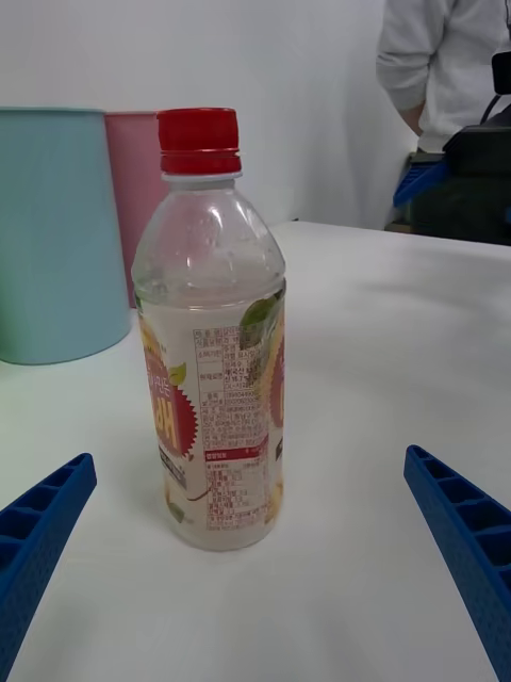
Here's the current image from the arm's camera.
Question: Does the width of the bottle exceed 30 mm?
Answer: Yes

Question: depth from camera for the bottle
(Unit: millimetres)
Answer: Around 169 mm

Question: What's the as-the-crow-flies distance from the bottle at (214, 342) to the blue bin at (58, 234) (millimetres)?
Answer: Around 268 mm

